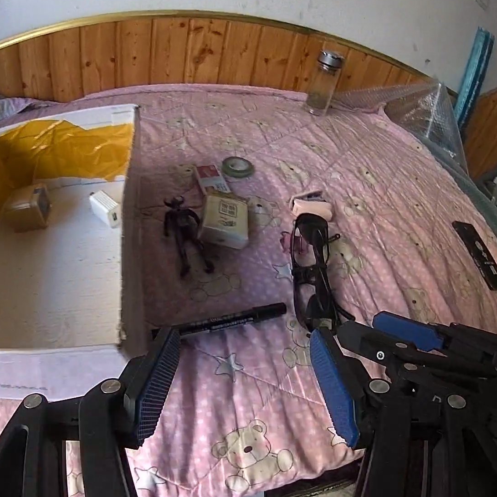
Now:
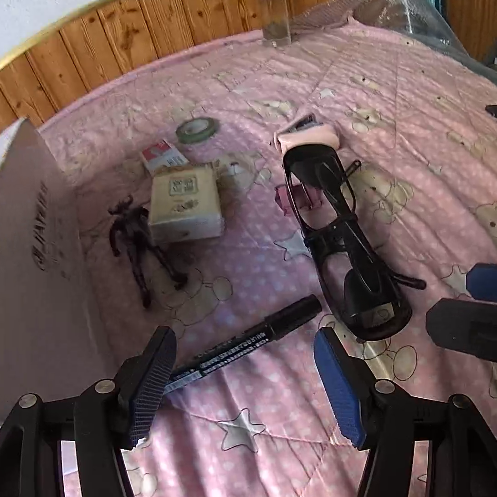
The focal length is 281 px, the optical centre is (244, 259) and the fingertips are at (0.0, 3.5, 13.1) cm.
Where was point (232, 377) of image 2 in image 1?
[230, 333]
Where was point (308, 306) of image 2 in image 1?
[280, 308]
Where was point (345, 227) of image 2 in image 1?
[318, 271]
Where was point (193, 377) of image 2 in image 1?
[205, 332]
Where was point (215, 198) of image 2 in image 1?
[246, 225]
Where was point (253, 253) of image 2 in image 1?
[258, 267]
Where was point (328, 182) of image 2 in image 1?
[317, 242]
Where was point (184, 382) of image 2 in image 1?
[198, 333]
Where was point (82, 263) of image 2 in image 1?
[138, 231]
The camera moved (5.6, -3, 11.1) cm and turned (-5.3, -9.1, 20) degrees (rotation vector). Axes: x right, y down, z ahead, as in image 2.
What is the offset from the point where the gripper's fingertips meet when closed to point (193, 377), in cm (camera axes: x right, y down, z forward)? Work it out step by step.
Match in image 1: (205, 332)
Lens distortion: small
Without the rotation = (205, 332) rotated by (5.3, 9.1, -20) degrees = (272, 306)
Shift in x = 272 − 193 = 79 px
Pixels from centre = 272 − 244 = 28 px
Depth = (focal length × move right − pixels from centre × move ahead) ÷ shift = (281 × 5.6 − 28 × 11.1) ÷ 79 = (1573.6 − 310.8) ÷ 79 = 1262.8 ÷ 79 = 16.0 cm
Right of the camera ≈ -3.1 cm
Down from the camera ≈ 7.3 cm
From the fingertips = (right, down, depth) − fingertips = (-3.1, 7.3, 16.0) − (0.0, 3.5, 13.1) = (-3.1, 3.8, 2.9) cm
Is that point where the fingertips would close? no
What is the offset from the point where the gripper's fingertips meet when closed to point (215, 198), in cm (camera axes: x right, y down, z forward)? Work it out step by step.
Match in image 1: (246, 225)
Lens distortion: small
Without the rotation = (246, 225) rotated by (5.3, 9.1, -20) degrees = (274, 192)
Shift in x = 274 − 215 = 59 px
Pixels from centre = 274 − 244 = 30 px
Depth = (focal length × move right − pixels from centre × move ahead) ÷ shift = (281 × 5.6 − 30 × 11.1) ÷ 59 = (1573.6 − 333) ÷ 59 = 1240.6 ÷ 59 = 21.0 cm
Right of the camera = (x − centre x) × depth ÷ focal length = (215 − 244) × 21.0 ÷ 281 = -2.2 cm
Down from the camera = (y − centre y) × depth ÷ focal length = (198 − 259) × 21.0 ÷ 281 = -4.6 cm
From the fingertips = (right, down, depth) − fingertips = (-2.2, -4.6, 21.0) − (0.0, 3.5, 13.1) = (-2.2, -8.1, 7.9) cm
Is that point where the fingertips would close? no
